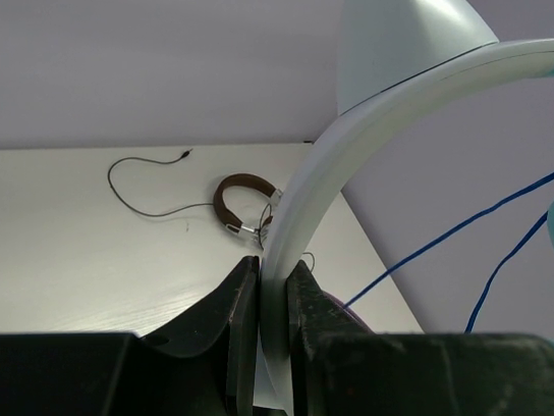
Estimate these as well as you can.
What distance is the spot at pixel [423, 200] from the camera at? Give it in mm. About 881 mm.
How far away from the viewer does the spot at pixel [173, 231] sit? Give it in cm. About 71.1 cm.
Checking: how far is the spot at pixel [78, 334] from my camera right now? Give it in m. About 0.034 m.
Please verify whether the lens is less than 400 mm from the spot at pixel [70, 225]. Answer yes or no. No.
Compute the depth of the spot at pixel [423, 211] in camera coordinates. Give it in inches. About 34.8 in.
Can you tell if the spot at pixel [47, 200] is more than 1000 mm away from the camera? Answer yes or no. No.
